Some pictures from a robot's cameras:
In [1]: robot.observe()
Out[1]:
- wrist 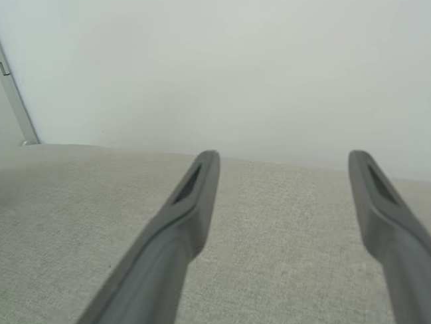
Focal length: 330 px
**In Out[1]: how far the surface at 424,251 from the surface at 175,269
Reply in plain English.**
Close to 6 cm.

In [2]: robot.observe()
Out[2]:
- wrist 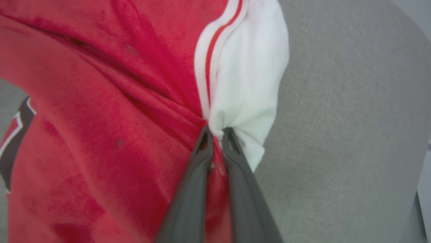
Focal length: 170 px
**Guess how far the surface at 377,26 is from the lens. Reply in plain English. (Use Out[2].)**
I'd say 19 cm.

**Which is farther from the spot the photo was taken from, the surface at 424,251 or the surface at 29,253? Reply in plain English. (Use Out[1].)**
The surface at 29,253 is further away.

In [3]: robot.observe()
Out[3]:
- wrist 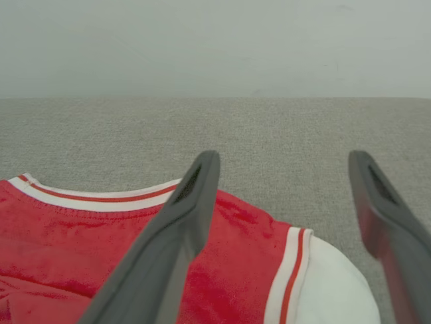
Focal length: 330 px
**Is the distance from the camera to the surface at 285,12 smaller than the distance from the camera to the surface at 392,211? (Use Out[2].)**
yes

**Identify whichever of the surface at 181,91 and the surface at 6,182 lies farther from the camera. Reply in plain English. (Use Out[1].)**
The surface at 181,91 is the farther one.

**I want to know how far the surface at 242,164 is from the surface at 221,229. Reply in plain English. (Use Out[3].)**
I'd say 8 cm.

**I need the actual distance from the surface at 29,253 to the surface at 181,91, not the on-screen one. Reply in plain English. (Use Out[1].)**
Just about 44 cm.

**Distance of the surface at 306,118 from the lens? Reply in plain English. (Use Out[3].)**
Estimated at 36 cm.

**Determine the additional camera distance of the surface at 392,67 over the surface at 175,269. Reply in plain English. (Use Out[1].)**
It's 40 cm farther away.

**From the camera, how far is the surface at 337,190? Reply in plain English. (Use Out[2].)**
I'd estimate 17 cm.

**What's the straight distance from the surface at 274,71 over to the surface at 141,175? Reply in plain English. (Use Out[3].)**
approx 36 cm

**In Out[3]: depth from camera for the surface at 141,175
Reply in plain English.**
About 30 cm from the camera.

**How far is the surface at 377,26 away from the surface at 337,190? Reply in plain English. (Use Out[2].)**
Straight line: 21 cm.

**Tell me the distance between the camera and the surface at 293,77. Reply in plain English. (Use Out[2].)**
Roughly 16 cm.

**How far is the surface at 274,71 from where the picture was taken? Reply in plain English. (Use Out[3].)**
56 cm from the camera.

